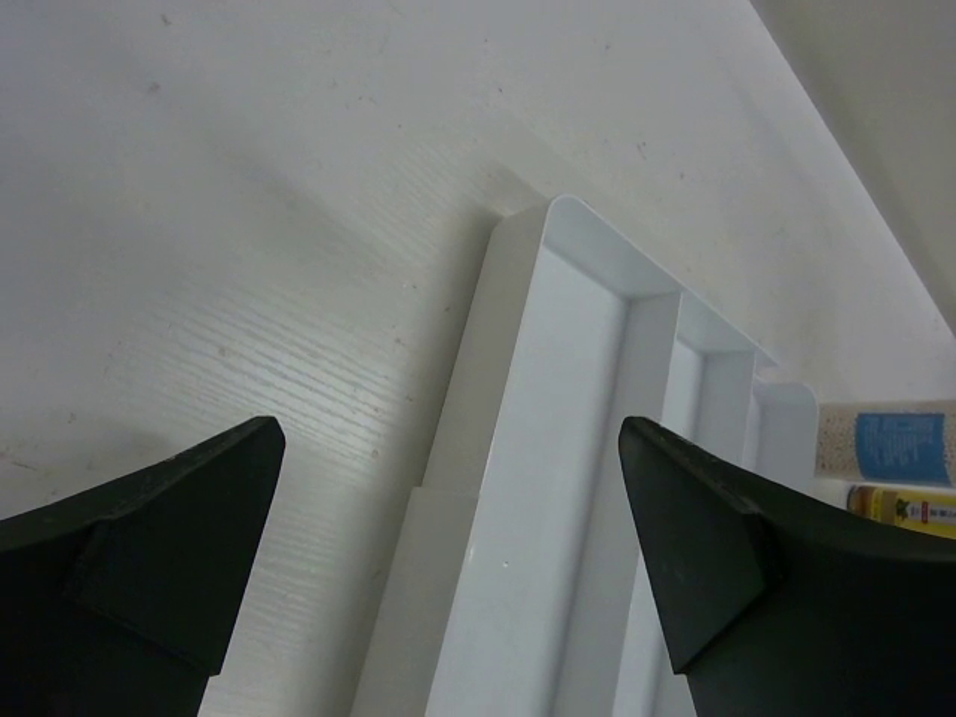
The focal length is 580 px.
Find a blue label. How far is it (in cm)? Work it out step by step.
Pixel: (898, 444)
Edge pixels: (902, 414), (902, 481)
Span in the image = 481 - 414 = 67 px
True span ≈ 4.6 cm
Distance = focal length × true span / span in the image = 580 × 4.6 / 67 = 39.8 cm
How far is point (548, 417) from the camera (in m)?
0.279
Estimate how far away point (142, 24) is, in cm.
18.6
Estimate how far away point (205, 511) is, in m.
0.112
